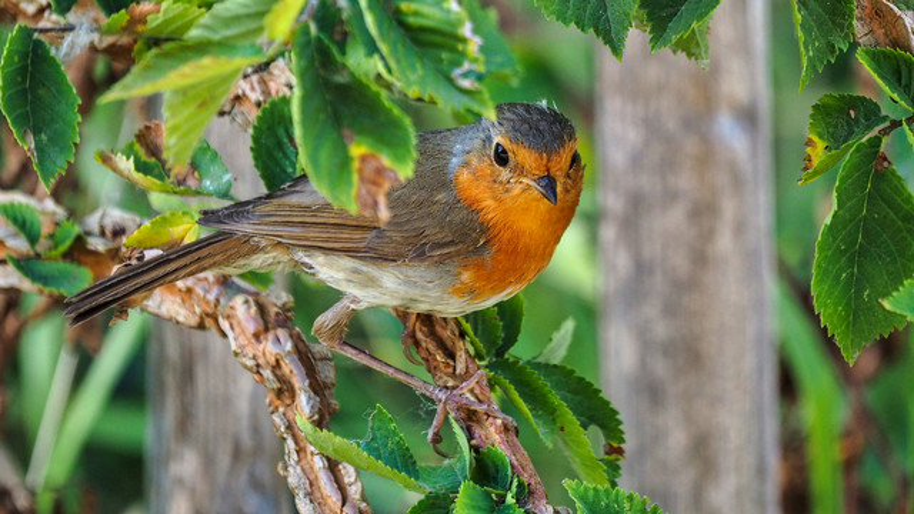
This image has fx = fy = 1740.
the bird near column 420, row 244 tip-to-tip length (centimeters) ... 13.0
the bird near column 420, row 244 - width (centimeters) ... 6.4
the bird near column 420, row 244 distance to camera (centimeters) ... 42.7
